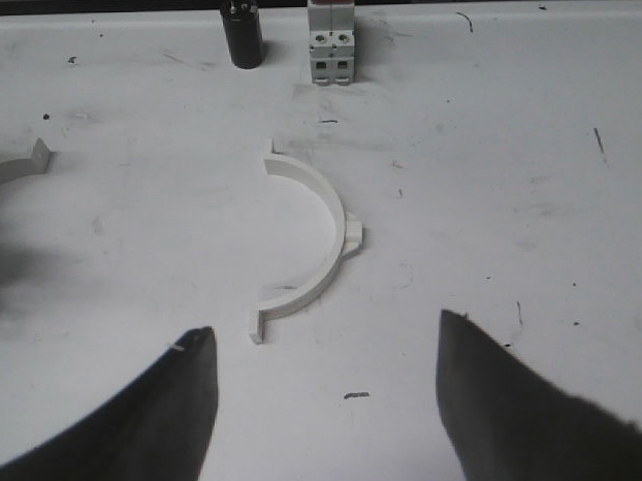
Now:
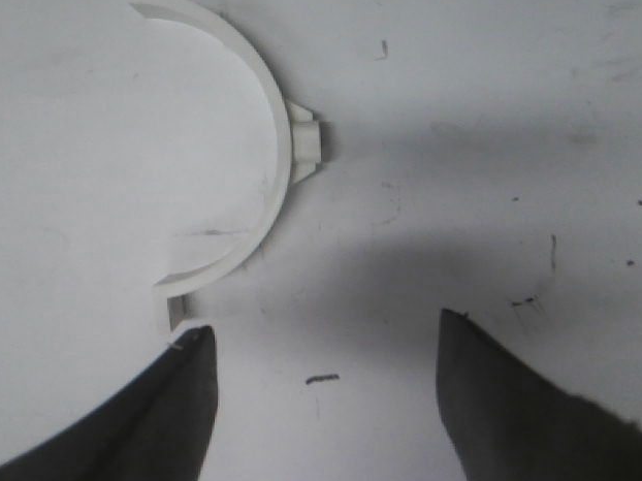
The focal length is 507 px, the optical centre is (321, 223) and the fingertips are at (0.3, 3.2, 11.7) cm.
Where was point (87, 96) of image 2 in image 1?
[226, 209]
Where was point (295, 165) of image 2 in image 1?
[346, 242]
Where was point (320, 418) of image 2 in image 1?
[353, 428]
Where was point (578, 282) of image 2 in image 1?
[540, 334]
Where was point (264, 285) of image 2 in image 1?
[319, 323]
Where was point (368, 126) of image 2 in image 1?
[391, 231]
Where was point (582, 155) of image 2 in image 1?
[528, 254]
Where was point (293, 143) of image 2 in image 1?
[345, 231]
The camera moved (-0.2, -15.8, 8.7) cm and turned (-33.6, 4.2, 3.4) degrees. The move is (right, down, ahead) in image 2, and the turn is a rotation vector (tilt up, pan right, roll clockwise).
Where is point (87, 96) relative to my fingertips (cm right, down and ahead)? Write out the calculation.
Match in image 1: (226, 209)
Lens distortion: small
Without the rotation = (226, 209) rotated by (33.6, -4.2, -3.4) degrees = (149, -129)
Shift in y = -129 − 96 = -225 px
Pixels from centre = -129 − 223 = -352 px
Depth = (focal length × move down − pixels from centre × move ahead) / shift = (507 × (-15.8) − (-352) × 8.7) / (-225) = (-8010.6 − (-3062.4)) / (-225) = -4948.2 / (-225) = 22.0 cm
Right of the camera ≈ -10.0 cm
Down from the camera ≈ -5.4 cm
From the fingertips = (right, down, depth) − fingertips = (-10.0, -5.4, 22.0) − (0.3, 3.2, 11.7) = (-10.3, -8.6, 10.3) cm
If I closed now, would that point be between the fingertips? no
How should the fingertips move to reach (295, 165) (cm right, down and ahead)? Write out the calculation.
Match in image 1: (346, 242)
Lens distortion: small
Without the rotation = (346, 242) rotated by (33.6, -4.2, -3.4) degrees = (300, -88)
Shift in y = -88 − 165 = -253 px
Pixels from centre = -88 − 223 = -311 px
Depth = (focal length × move down − pixels from centre × move ahead) / shift = (507 × (-15.8) − (-311) × 8.7) / (-253) = (-8010.6 − (-2705.7)) / (-253) = -5304.9 / (-253) = 21.0 cm
Right of the camera = (x − centre x) × depth / focal length = (295 − 321) × 21.0 / 507 = -1.1 cm
Down from the camera = (y − centre y) × depth / focal length = (165 − 223) × 21.0 / 507 = -2.4 cm
From the fingertips = (right, down, depth) − fingertips = (-1.1, -2.4, 21.0) − (0.3, 3.2, 11.7) = (-1.4, -5.6, 9.3) cm
If I closed now, would that point be between the fingertips? no
